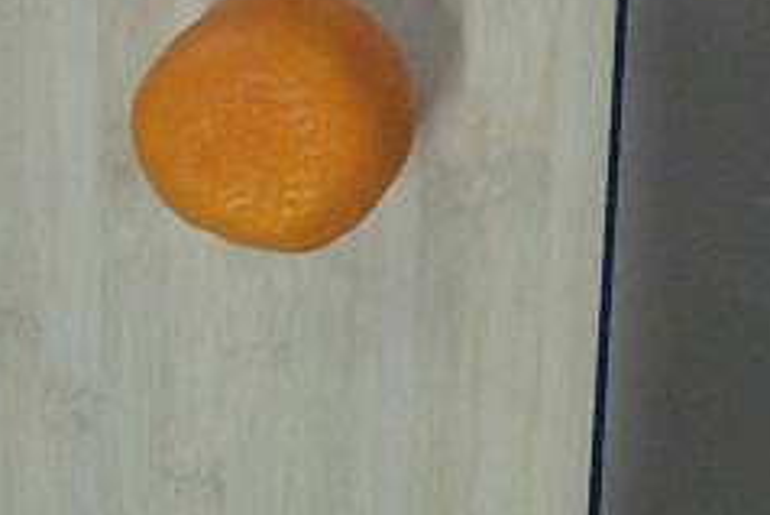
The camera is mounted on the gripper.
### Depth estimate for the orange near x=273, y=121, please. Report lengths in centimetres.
38.1

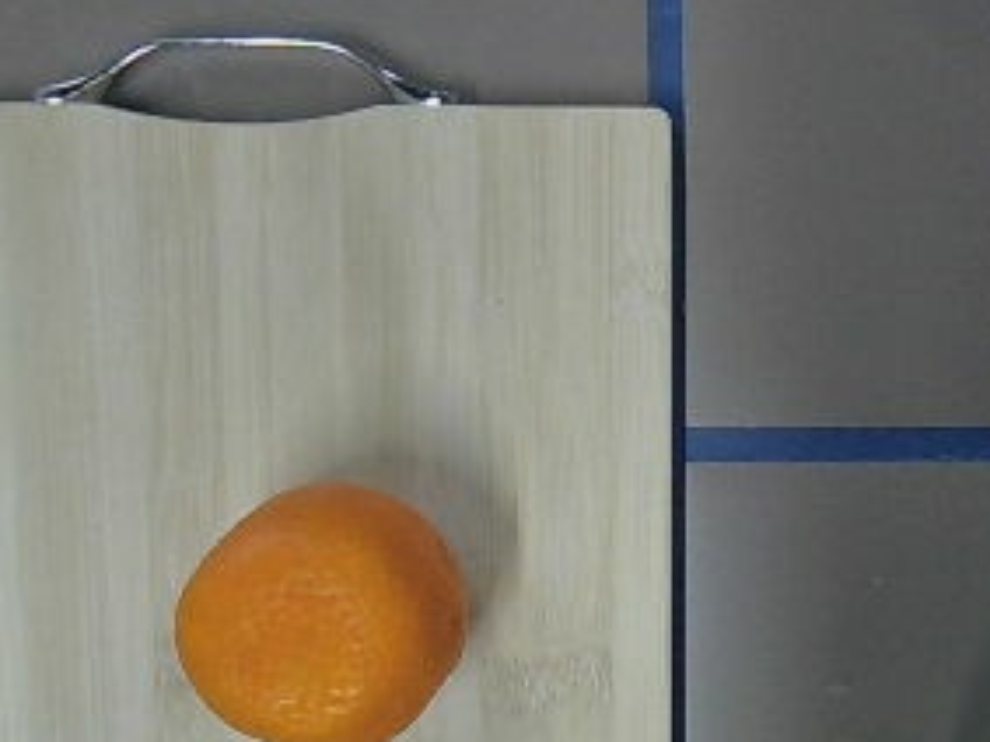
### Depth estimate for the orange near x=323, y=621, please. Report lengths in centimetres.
40.9

